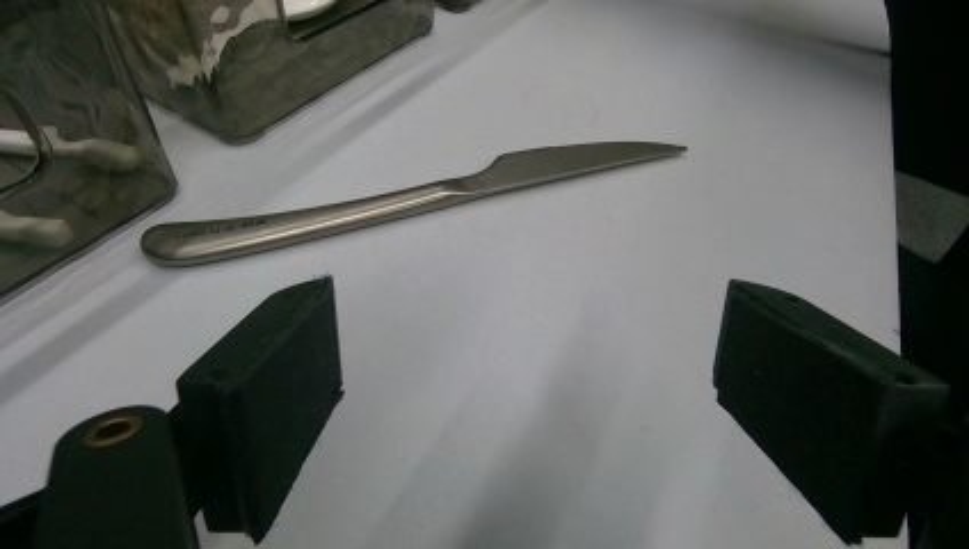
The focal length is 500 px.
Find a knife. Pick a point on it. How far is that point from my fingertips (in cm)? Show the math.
Where the fingertips would meet: at (529, 302), depth ≈ 11.2 cm
Knife: at (389, 207), depth ≈ 18.7 cm
Ahead = object depth - fingertip depth = 18.7 - 11.2 = 7.5 cm
Right of the fingertips ≈ -4.6 cm
Down from the fingertips ≈ -3.2 cm
Distance = √(ahead² + right² + down²) = √(7.5² + (-4.6)² + (-3.2)²) = 9.4 cm
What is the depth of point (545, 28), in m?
0.311
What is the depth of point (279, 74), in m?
0.203
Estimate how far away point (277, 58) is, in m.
0.199
